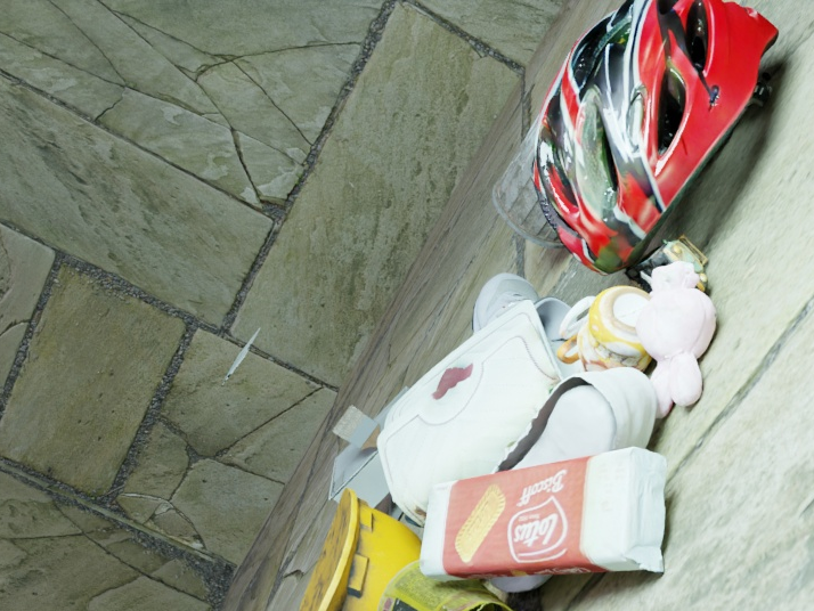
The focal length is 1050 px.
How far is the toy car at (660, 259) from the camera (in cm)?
83.5
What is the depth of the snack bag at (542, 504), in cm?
73.9
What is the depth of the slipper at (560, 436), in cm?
80.5
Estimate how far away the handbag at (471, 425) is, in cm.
96.2
